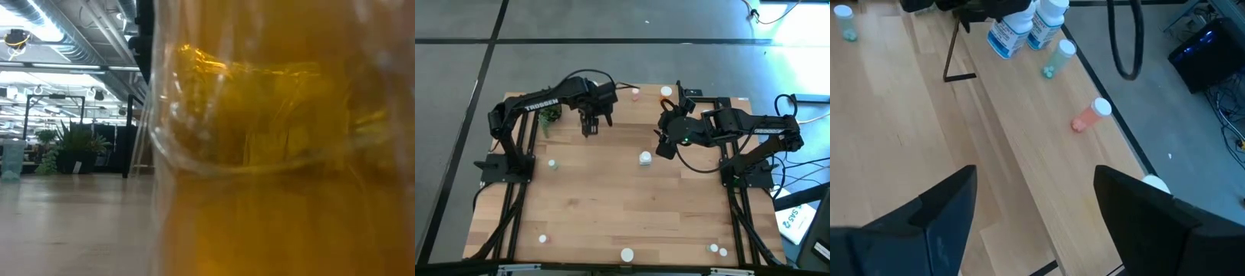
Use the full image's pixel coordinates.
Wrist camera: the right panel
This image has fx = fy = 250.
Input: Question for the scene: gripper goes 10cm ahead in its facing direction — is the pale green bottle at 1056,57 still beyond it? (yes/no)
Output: yes
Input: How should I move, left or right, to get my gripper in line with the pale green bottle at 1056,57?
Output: With the gripper as reference, the pale green bottle at 1056,57 sits to the right.
